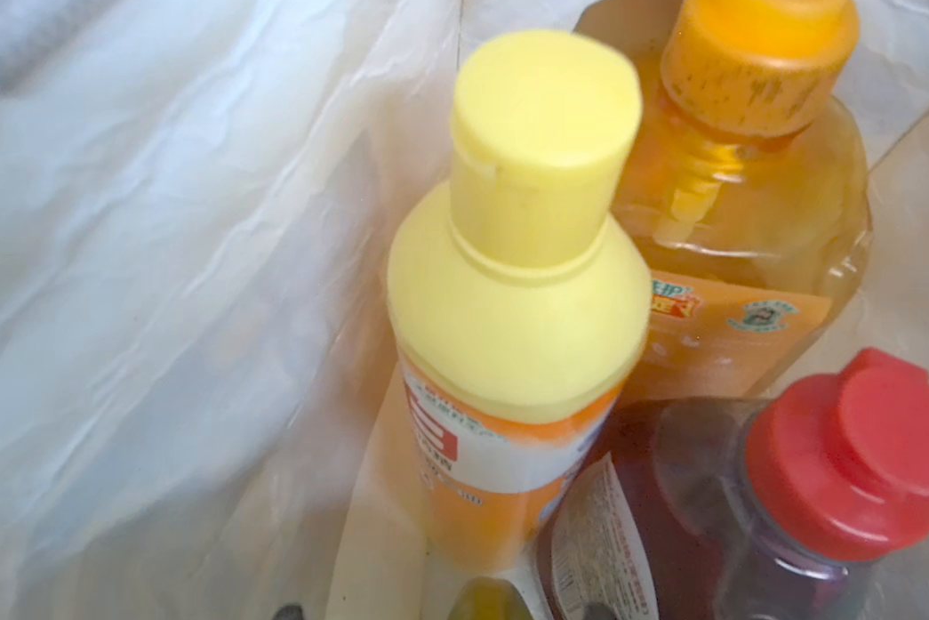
1 cm wide hole, the yellow cap located at <545, 90> pass or not
Yes or no?
Answer: No
please estimate depth for the dark-red bottle located at <729, 520>
Answer: Around 12.3 cm
Looking at this photo, what's the depth of the yellow cap located at <545, 90>?
Answer: Around 8.3 cm
Estimate how far from the lens the red cap located at <859, 454> is.
Answer: Around 9.4 cm
